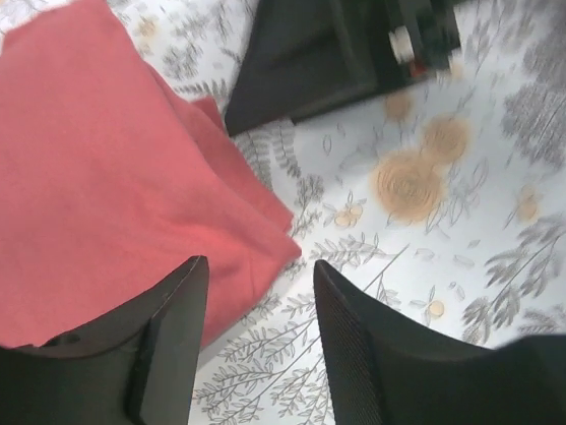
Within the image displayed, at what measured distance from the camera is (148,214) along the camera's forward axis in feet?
0.684

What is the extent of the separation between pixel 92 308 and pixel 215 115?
13.3 cm

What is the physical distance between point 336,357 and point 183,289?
1.76 inches

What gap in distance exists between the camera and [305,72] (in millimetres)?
160

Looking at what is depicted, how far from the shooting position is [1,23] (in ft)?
0.823

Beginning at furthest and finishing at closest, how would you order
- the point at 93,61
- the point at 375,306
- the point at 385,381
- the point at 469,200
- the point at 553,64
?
the point at 553,64
the point at 469,200
the point at 93,61
the point at 375,306
the point at 385,381

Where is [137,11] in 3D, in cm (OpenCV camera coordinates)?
(-9.7, -13.4, 26.2)

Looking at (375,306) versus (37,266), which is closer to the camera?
(375,306)

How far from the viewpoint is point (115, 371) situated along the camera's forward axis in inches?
2.30

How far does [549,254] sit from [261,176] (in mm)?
187

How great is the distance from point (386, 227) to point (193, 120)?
13.3 cm

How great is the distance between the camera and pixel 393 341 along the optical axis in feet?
0.244

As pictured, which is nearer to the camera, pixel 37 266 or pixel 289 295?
pixel 37 266

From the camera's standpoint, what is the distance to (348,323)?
0.089 m

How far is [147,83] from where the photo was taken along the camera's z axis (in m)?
0.228

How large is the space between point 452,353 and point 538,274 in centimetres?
23.0

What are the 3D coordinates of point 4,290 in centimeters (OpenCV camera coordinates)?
(-14.4, 4.0, 19.6)

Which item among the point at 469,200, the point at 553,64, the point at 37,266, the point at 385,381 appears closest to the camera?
the point at 385,381

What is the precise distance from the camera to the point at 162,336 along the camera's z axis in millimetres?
85

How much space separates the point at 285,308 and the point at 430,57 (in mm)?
150

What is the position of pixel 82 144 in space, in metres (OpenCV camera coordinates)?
(-0.112, -0.038, 0.216)

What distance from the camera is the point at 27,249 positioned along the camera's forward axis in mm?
201

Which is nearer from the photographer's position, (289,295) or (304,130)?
(289,295)
